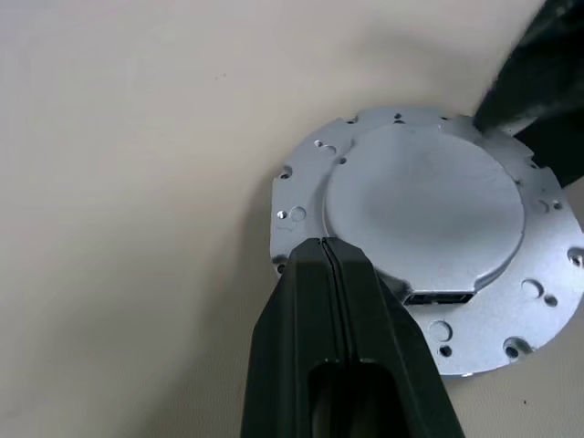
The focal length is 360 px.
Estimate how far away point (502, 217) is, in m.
0.101
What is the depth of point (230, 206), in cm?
13.9
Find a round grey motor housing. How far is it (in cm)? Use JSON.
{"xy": [467, 228], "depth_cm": 9.9}
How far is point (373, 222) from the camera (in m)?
0.100
